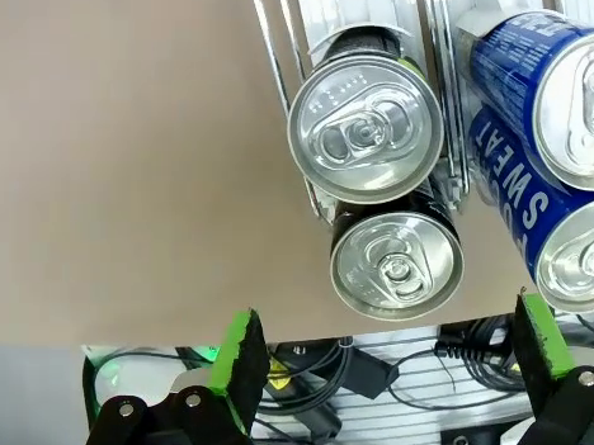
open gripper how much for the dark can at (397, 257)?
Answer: Roughly 5.1 centimeters.
